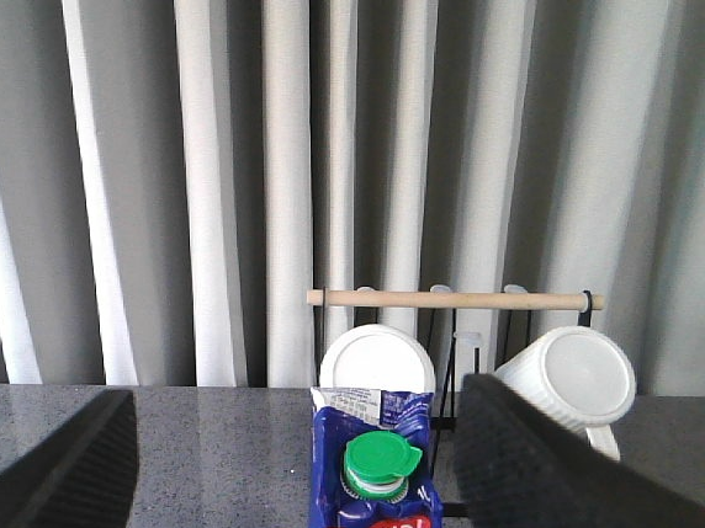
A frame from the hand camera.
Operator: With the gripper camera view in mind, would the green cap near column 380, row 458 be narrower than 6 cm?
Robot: yes
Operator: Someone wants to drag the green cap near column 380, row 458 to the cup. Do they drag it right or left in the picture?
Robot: right
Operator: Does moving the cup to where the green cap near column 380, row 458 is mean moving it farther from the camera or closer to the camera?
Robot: closer
